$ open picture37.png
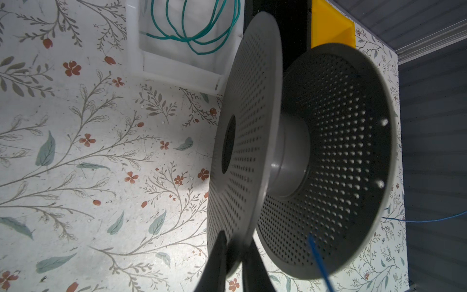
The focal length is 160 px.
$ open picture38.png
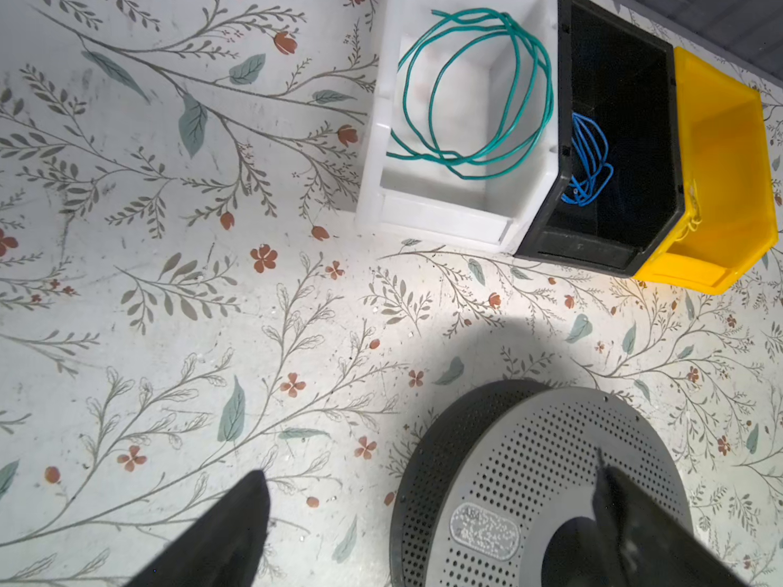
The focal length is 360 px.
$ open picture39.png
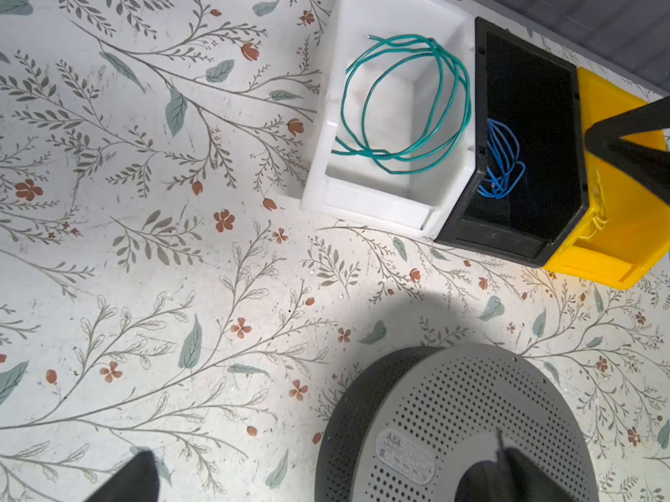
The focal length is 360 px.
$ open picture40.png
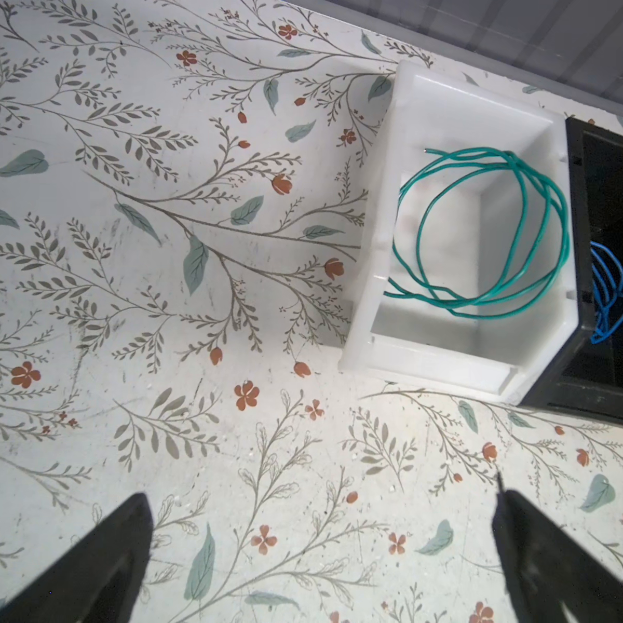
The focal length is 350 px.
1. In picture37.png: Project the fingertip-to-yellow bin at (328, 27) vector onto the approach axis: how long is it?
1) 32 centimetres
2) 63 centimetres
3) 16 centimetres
1
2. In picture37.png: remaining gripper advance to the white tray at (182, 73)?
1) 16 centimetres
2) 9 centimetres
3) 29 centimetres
1
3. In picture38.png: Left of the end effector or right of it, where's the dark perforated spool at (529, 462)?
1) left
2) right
2
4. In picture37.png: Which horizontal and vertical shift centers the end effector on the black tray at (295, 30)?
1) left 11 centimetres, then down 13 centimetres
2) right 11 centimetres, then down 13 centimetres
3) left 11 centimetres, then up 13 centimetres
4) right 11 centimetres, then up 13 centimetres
4
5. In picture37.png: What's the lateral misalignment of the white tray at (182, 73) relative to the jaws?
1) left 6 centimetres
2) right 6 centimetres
1
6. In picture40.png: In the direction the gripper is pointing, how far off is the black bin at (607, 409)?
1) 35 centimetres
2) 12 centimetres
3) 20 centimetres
2
